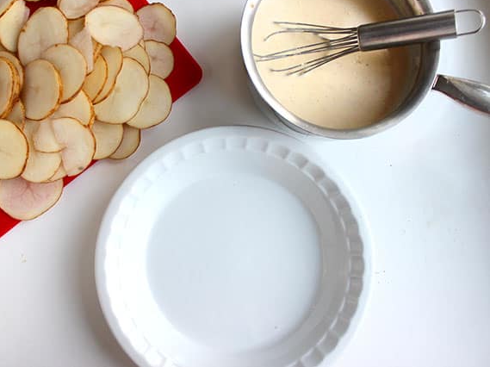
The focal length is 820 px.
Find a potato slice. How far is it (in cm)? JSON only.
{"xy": [27, 196], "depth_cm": 78.5}
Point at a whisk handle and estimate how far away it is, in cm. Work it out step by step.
Location: (407, 31)
Edge pixels: (358, 39), (455, 22)
Span in the image = √((455 - 358)² + (39 - 22)²) = 98 px
True span ≈ 8.3 cm
Depth = focal length · true span / span in the image = 820 · 8.3 / 98 = 69.4 cm
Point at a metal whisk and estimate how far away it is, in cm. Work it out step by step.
Location: (366, 37)
Edge pixels: (254, 54), (485, 18)
Span in the image = √((485 - 254)² + (54 - 18)²) = 234 px
True span ≈ 19.9 cm
Depth = focal length · true span / span in the image = 820 · 19.9 / 234 = 69.7 cm
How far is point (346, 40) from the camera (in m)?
0.73
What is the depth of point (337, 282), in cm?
77.6
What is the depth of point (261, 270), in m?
0.79
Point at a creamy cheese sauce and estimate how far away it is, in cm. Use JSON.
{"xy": [338, 77], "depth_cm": 73.4}
